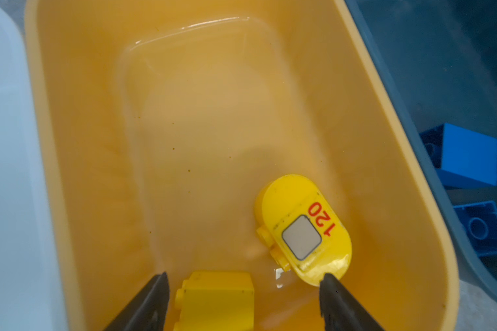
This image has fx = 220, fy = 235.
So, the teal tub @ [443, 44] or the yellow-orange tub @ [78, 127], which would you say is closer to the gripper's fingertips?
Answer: The yellow-orange tub
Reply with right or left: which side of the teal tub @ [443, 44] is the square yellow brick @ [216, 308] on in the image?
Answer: Left
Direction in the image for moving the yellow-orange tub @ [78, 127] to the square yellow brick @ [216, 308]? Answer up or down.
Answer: Down
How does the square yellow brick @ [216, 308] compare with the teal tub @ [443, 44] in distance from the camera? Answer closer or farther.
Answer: Closer
